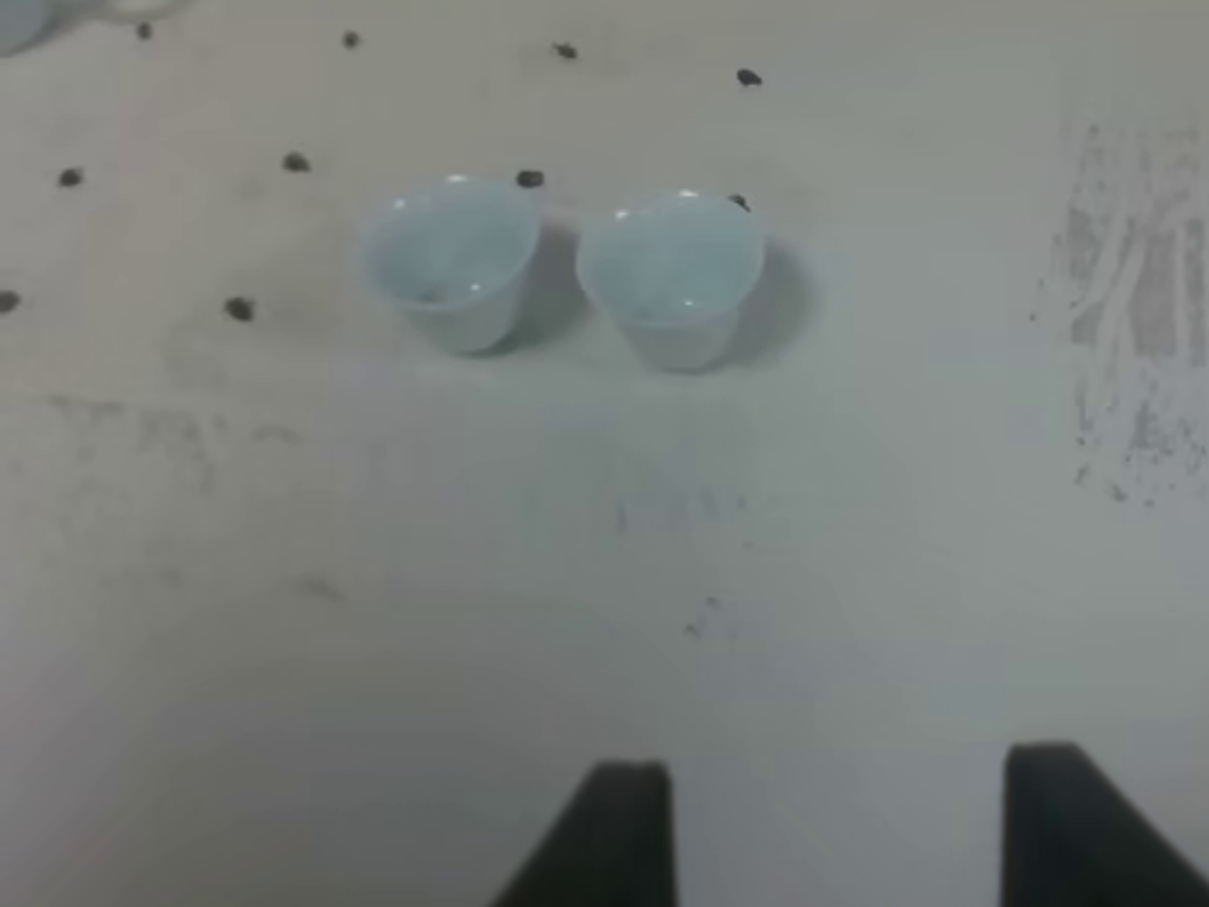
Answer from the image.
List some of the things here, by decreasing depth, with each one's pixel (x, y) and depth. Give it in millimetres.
small white cup: [453, 257]; 479 mm
small white cup: [678, 272]; 467 mm

